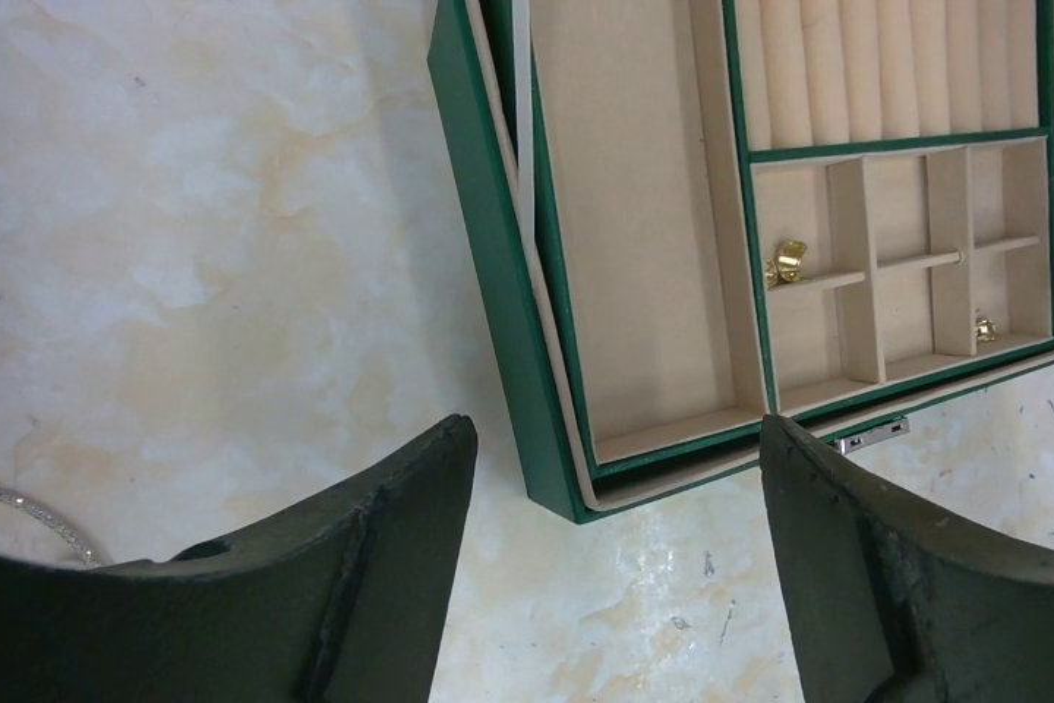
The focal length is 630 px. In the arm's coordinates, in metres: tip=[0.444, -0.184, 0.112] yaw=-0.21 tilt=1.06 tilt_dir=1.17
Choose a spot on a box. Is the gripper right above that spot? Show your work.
Box: pixel (757, 125)
Spot straight below the gripper: (574, 437)
Gap right in the picture ≈ 0.053 m
Gap up in the picture ≈ 0.097 m
Picture right, in the arm's axes = (cos(yaw), sin(yaw)) = (cos(-0.21), sin(-0.21)) = (0.978, -0.208)
Picture up, in the arm's axes = (-sin(yaw), cos(yaw)) = (0.208, 0.978)
Move = gap right × picture right + gap up × picture up = 0.053 × (0.978, -0.208) + 0.097 × (0.208, 0.978) = (0.072, 0.084) m
New position = tip + move = (0.444, -0.184) + (0.072, 0.084) = (0.516, -0.100) m
Length of the move = √(0.072² + 0.084²) = 0.111 m
Lined up (within 0.02 m)? 0.111 ≥ 0.02, so no
